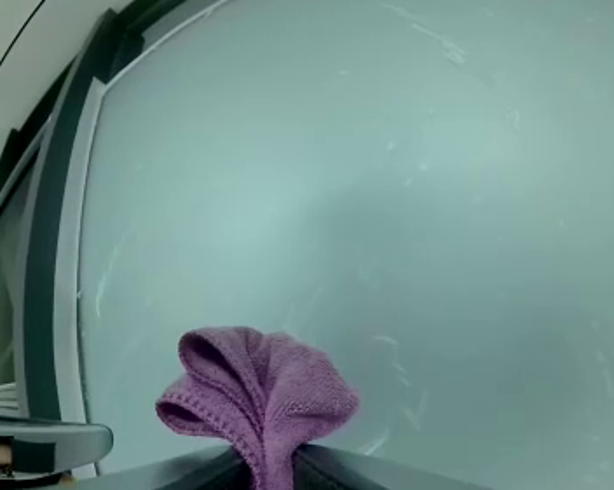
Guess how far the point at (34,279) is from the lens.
The camera is 35.5 cm from the point at (34,279).
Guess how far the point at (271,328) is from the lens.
The camera is 29.3 cm from the point at (271,328).
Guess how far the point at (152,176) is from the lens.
The camera is 45.1 cm from the point at (152,176).
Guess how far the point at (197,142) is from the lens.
The camera is 43.3 cm from the point at (197,142).
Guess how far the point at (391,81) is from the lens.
The camera is 35.1 cm from the point at (391,81).
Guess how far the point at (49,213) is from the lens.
The camera is 43.4 cm from the point at (49,213).
